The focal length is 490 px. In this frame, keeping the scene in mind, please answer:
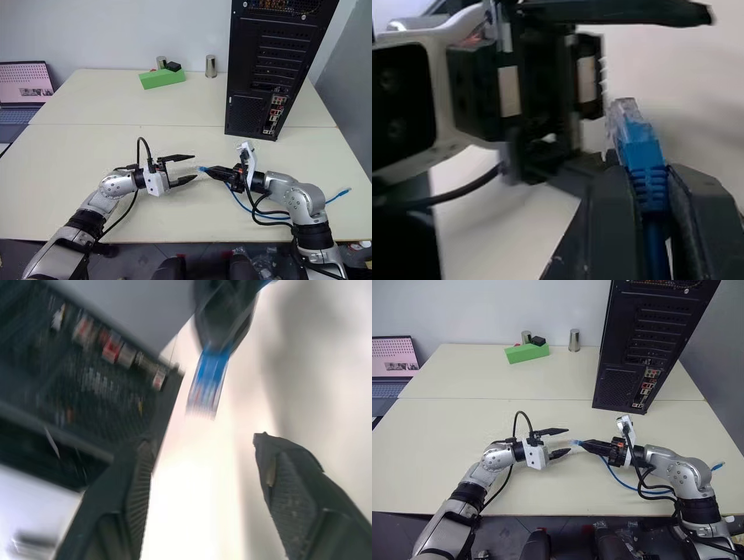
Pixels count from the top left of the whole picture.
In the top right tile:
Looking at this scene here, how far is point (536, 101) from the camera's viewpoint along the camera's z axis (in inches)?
7.29

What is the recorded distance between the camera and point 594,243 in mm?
69

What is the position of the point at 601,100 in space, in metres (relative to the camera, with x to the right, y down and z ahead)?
(0.018, -0.016, 0.202)

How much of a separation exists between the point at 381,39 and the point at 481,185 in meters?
0.167

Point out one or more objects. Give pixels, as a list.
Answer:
- blue ethernet cable [636, 144]

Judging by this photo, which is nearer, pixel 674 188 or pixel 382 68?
pixel 674 188

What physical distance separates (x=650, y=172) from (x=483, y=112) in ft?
0.320

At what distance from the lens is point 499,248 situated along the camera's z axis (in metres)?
0.280

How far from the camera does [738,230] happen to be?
70mm

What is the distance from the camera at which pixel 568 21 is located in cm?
16.4

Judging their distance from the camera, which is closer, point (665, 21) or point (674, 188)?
point (674, 188)

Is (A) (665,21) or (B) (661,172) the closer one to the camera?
(B) (661,172)

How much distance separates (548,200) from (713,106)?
104 mm

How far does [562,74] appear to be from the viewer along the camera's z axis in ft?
0.616

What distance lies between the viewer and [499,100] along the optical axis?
0.177 metres

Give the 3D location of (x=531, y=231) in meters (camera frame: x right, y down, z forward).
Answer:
(-0.014, 0.050, 0.267)

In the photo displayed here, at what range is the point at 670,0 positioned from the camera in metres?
0.135
